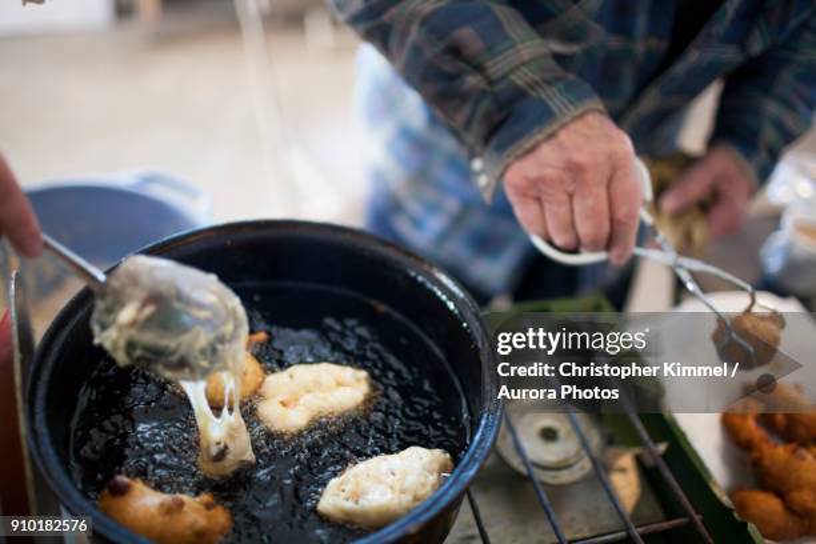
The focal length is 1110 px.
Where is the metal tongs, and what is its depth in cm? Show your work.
Pixel: (668, 262)
Edge pixels: (530, 238), (775, 310)
Apparent span = √((775 - 530)² + (310 - 238)²) = 255 px
Physical span ≈ 19.4 cm
Depth = focal length × physical span / apparent span = 1110 × 19.4 / 255 = 84.4 cm
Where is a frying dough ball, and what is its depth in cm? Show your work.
Pixel: (384, 487)
Edge pixels: (319, 512), (451, 460)
Apparent span = √((451 - 319)² + (512 - 460)²) = 142 px
Physical span ≈ 9.1 cm
Depth = focal length × physical span / apparent span = 1110 × 9.1 / 142 = 71.1 cm
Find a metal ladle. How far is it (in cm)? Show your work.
Pixel: (163, 315)
Edge pixels: (46, 246), (243, 352)
Apparent span = √((243 - 46)² + (352 - 246)²) = 224 px
Physical span ≈ 13.5 cm
Depth = focal length × physical span / apparent span = 1110 × 13.5 / 224 = 66.9 cm
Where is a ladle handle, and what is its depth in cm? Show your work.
Pixel: (76, 263)
Edge pixels: (43, 236), (103, 284)
Apparent span = √((103 - 43)² + (284 - 236)²) = 77 px
Physical span ≈ 4.7 cm
Depth = focal length × physical span / apparent span = 1110 × 4.7 / 77 = 67.8 cm
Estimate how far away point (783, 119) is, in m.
1.12
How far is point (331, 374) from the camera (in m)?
0.79
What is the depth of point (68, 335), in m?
0.74
